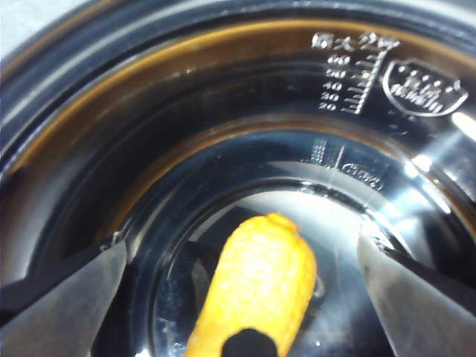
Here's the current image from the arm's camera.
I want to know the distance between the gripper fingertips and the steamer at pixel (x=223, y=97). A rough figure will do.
6 cm

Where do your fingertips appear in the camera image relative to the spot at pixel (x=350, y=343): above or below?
above

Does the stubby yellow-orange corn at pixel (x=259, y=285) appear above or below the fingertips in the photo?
below

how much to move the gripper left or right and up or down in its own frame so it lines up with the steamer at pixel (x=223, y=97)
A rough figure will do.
1 cm left, then 5 cm up

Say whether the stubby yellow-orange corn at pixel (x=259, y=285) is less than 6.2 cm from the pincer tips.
yes

